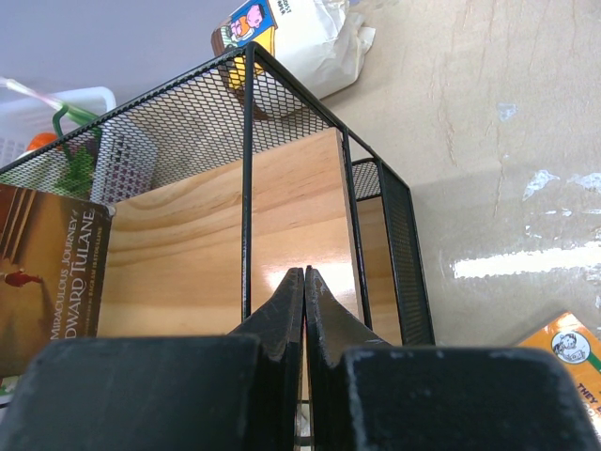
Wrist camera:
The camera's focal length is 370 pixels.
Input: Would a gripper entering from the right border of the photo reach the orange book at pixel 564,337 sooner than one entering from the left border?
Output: yes
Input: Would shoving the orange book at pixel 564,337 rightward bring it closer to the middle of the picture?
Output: no
